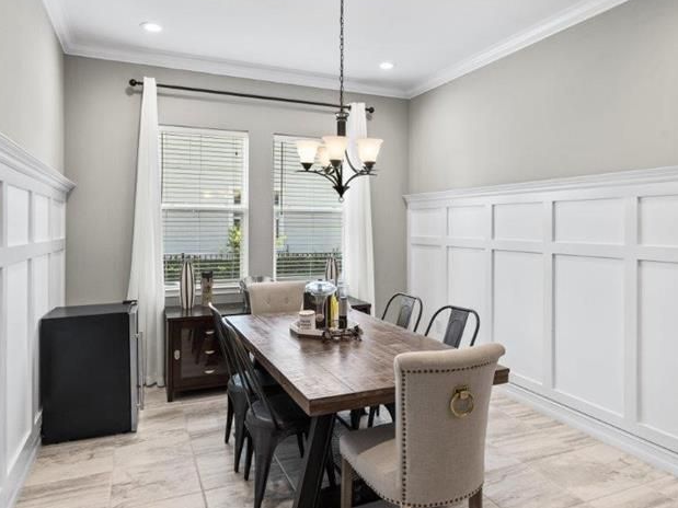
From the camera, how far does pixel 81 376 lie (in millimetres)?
3384

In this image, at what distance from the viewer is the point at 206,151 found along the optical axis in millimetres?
4884

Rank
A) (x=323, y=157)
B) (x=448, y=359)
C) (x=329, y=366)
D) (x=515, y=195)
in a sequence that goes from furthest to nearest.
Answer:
1. (x=515, y=195)
2. (x=323, y=157)
3. (x=329, y=366)
4. (x=448, y=359)

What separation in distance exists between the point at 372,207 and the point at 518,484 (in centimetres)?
331

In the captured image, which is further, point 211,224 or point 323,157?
point 211,224

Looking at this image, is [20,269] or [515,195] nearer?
[20,269]

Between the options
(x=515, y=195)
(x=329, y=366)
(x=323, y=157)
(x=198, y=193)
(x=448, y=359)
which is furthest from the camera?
(x=198, y=193)

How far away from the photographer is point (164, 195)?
15.6 feet

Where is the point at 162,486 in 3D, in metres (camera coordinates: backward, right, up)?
(-2.85, -0.95, -1.25)

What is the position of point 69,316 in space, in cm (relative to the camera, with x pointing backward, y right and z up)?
(-336, -174, -40)

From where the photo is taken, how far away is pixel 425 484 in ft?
6.30

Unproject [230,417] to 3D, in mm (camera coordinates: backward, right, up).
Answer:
(-3399, -704, -1066)

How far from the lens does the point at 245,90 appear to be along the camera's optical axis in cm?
488

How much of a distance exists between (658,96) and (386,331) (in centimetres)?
221

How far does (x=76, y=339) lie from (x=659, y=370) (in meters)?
3.65

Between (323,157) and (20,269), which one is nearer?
(20,269)

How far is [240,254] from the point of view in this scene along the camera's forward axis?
199 inches

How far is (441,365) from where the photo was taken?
70.6 inches

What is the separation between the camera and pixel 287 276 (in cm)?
530

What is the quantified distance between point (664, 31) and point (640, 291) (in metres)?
1.59

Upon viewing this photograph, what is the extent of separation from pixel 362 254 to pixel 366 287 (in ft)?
1.15

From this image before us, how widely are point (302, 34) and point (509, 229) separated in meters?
2.33

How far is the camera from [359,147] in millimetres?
3102
